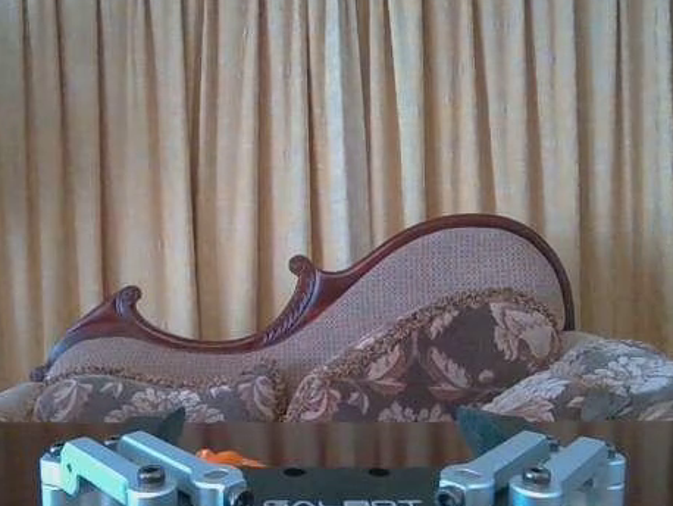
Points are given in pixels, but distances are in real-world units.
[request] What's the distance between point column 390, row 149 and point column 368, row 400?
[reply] Approx. 1.18m
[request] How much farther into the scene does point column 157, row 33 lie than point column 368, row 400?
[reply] Approx. 0.88m
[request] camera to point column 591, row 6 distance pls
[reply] Approx. 2.33m
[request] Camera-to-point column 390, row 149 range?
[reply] Approx. 2.35m
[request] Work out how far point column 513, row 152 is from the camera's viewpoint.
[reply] Approx. 2.33m
